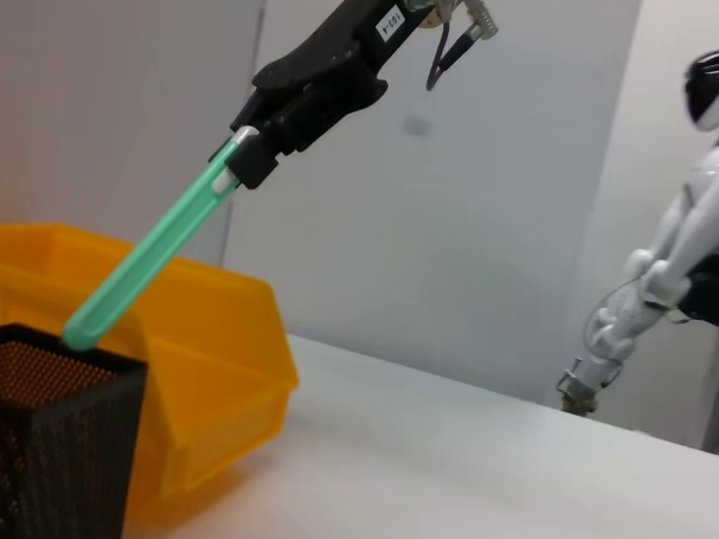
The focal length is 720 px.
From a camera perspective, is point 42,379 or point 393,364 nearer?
point 42,379

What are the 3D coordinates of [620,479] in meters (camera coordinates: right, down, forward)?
(0.213, 0.172, 0.595)

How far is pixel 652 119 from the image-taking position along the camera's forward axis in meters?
2.328

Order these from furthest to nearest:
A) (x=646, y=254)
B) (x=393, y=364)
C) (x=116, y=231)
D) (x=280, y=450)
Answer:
(x=646, y=254)
(x=393, y=364)
(x=116, y=231)
(x=280, y=450)

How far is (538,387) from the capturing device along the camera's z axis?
2.627 feet

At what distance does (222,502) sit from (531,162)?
49.9 cm

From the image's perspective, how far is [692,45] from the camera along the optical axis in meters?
2.276

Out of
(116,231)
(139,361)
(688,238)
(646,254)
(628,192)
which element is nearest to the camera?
(139,361)

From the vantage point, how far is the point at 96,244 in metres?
0.524

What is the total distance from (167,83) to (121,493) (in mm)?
450

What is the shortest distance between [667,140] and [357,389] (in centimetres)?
197.9

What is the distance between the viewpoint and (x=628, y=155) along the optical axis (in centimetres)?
235.7

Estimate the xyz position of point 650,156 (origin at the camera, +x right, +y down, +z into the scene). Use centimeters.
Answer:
(93.5, -36.2, 234.0)

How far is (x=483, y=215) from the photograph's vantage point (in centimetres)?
78.6

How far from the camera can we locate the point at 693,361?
221.9cm

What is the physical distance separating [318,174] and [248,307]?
0.361m

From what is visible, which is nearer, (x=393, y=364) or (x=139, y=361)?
(x=139, y=361)

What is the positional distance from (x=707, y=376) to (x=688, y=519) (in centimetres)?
157.0

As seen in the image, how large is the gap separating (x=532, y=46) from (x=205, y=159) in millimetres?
361

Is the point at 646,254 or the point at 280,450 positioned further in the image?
the point at 646,254

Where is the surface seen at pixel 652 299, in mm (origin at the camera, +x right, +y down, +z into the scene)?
(732, 74, 1821)

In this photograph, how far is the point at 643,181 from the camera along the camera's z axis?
2.351 meters

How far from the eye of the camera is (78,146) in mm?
576
